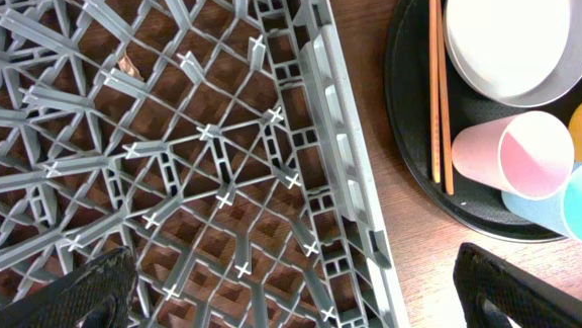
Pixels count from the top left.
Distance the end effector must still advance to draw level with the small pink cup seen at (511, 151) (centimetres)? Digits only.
20.1
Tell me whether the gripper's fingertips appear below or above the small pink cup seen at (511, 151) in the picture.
below
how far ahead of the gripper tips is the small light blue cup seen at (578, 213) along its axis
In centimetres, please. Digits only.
18.3
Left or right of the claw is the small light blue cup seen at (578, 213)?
right
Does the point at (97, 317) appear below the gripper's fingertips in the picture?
yes
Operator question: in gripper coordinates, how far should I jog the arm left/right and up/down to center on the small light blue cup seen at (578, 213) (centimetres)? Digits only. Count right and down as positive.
(27.2, 12.3)
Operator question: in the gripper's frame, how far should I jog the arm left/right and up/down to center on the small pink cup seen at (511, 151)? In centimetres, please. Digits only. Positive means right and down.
(20.0, 6.6)
